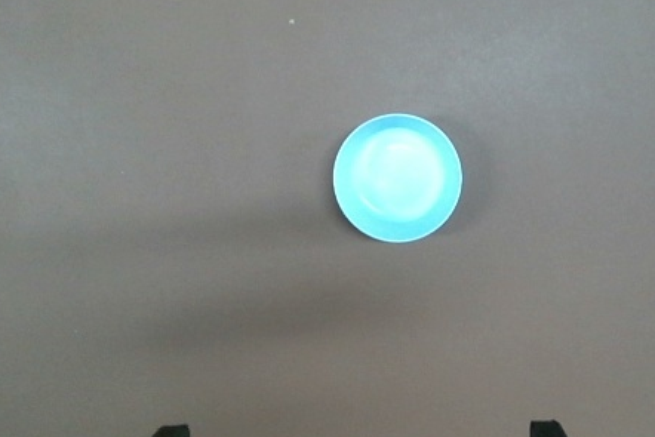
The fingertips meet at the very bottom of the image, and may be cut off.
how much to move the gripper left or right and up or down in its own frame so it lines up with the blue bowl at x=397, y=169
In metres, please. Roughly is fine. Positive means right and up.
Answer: 0.01, 0.06
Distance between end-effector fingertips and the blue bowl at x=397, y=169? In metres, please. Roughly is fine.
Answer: 0.42
